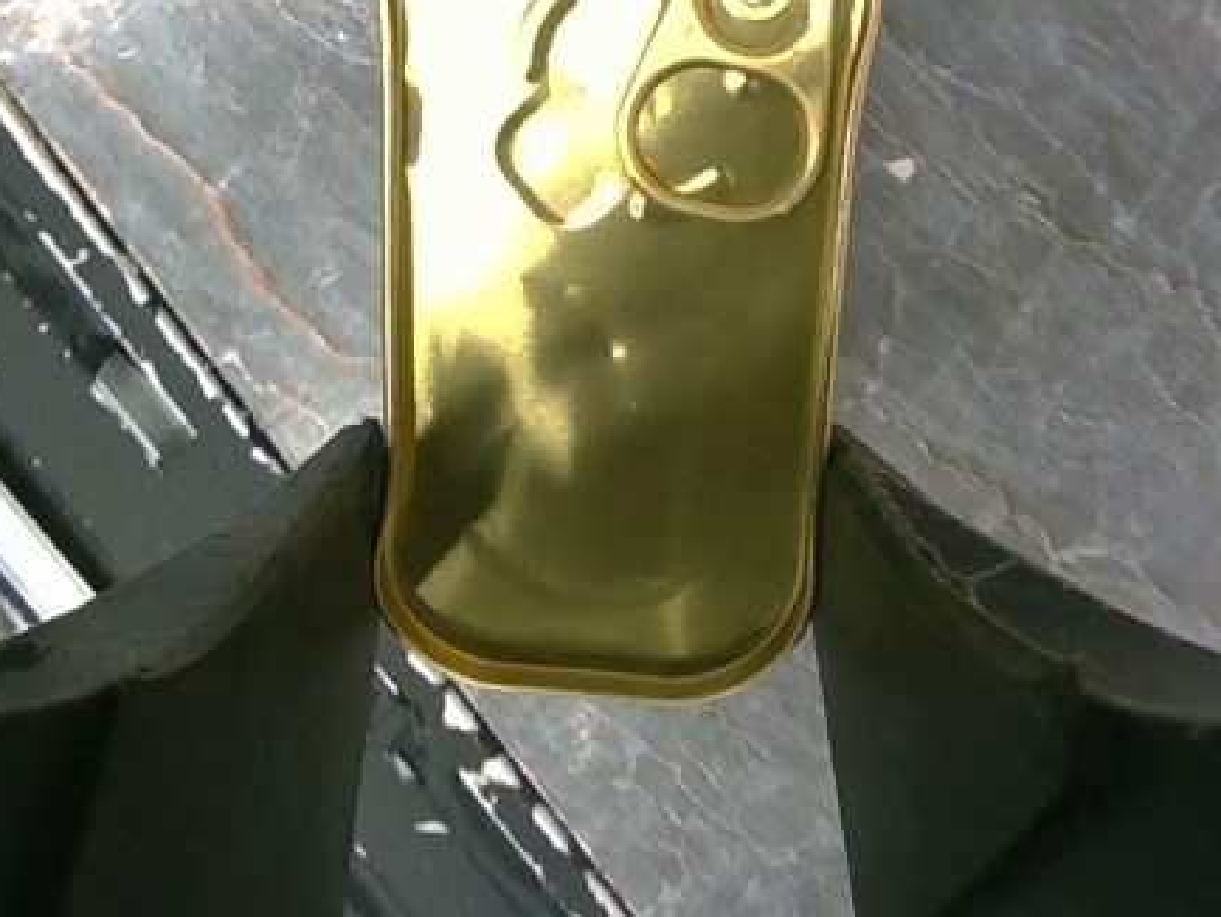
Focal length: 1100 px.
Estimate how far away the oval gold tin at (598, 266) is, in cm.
12.5
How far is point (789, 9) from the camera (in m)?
0.12
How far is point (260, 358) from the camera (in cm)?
20.1
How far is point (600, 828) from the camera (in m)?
0.23
